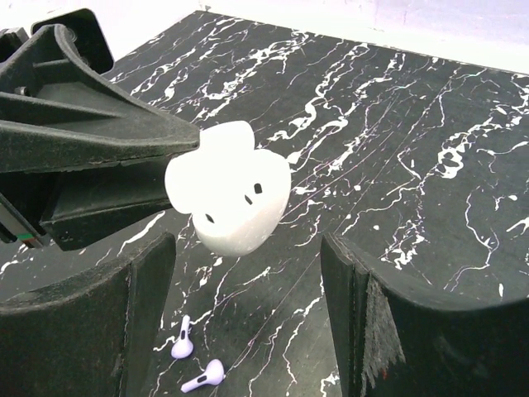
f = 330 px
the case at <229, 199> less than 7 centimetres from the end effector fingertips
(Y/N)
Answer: Y.
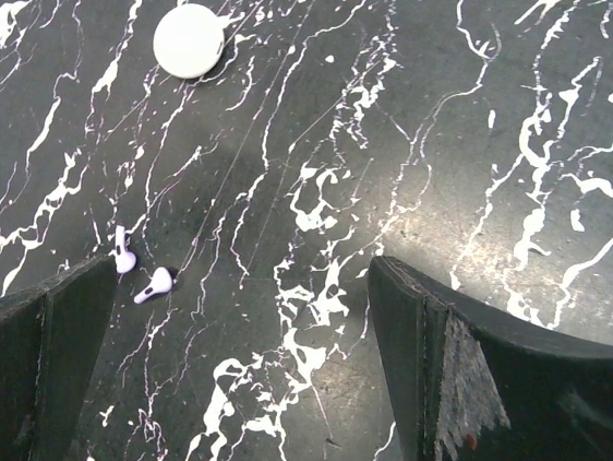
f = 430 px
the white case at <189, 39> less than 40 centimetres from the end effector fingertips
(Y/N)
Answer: Y.
